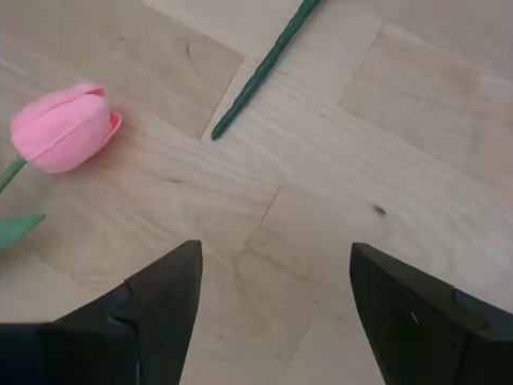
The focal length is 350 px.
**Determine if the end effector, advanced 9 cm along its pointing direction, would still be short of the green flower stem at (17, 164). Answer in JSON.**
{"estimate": false}

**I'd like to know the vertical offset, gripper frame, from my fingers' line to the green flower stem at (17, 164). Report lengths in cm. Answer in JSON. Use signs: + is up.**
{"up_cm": 1.3}

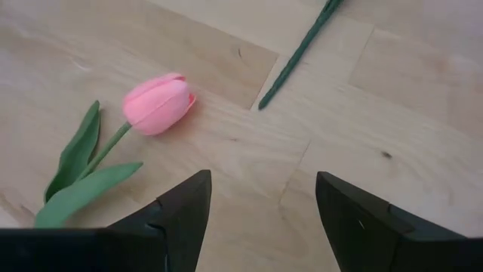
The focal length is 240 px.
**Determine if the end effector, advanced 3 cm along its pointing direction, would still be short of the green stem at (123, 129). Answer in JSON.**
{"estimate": true}

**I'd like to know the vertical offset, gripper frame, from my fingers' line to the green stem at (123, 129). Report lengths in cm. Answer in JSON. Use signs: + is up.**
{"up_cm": 0.3}

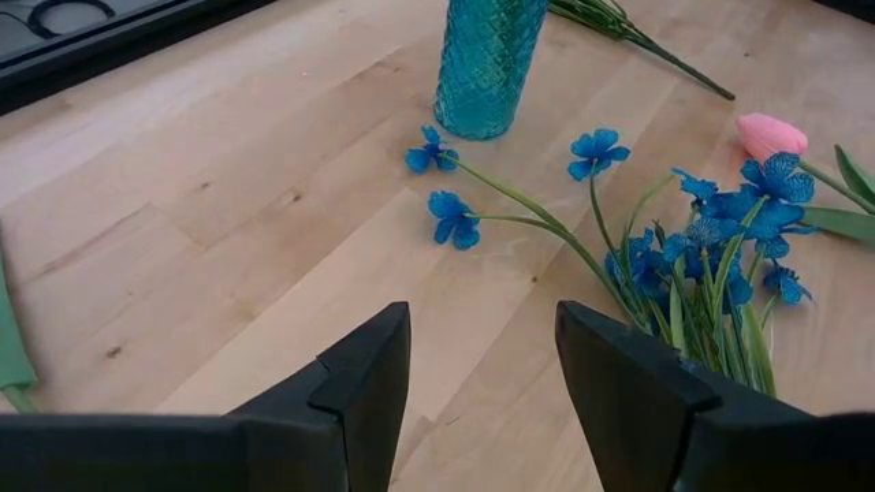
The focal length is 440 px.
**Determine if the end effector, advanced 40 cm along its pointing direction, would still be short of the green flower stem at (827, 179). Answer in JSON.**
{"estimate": false}

